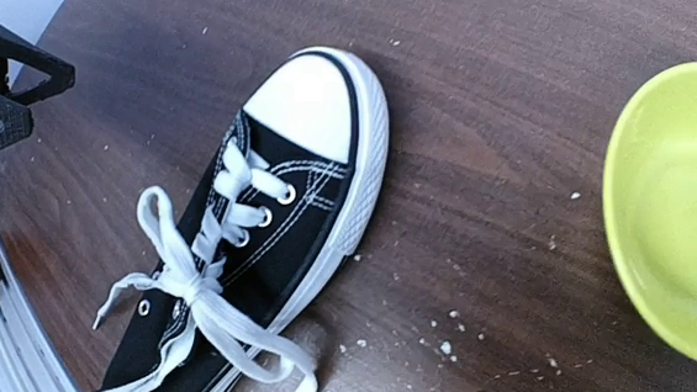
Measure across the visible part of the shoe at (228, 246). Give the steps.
Real size ≈ 9.2 cm
Edge pixels: (139, 219), (329, 278)
Apparent size = √((329 - 139)² + (278 - 219)²) = 199 px
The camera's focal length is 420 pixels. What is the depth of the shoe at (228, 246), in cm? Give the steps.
Distance from the camera = focal length × real size / apparent size = 420 × 9.2 / 199 = 19.4 cm
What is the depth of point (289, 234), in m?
0.190
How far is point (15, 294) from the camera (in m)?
0.336
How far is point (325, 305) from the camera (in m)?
0.203
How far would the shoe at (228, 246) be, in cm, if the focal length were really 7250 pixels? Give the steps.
Distance from the camera = focal length × real size / apparent size = 7250 × 9.2 / 199 = 335.2 cm
